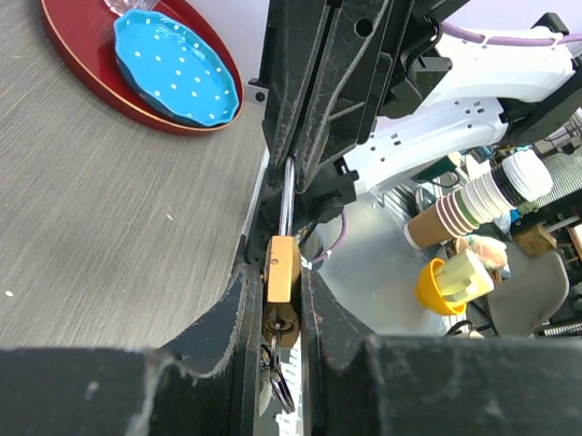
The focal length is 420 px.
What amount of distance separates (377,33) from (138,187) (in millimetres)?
353

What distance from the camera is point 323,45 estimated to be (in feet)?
0.631

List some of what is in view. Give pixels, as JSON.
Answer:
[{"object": "steel shackle", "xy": [287, 199]}]

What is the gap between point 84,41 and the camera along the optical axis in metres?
0.523

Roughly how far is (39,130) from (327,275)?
1.388ft

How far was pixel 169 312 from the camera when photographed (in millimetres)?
431

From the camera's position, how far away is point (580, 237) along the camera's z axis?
2.725m

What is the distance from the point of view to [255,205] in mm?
610

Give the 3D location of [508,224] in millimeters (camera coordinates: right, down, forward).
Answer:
(2050, 61, 3961)

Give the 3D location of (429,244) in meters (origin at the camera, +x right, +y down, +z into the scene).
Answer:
(0.294, 0.057, 0.894)

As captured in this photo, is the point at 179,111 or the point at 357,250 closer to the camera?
the point at 179,111

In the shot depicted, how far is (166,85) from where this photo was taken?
57.3 cm

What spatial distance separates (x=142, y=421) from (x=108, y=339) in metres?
0.387

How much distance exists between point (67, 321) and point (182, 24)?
1.585ft

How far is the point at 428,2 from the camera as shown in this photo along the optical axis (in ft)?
0.881

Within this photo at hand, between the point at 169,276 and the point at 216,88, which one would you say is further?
the point at 216,88

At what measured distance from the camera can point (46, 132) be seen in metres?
0.431

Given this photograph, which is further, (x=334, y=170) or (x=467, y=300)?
(x=467, y=300)
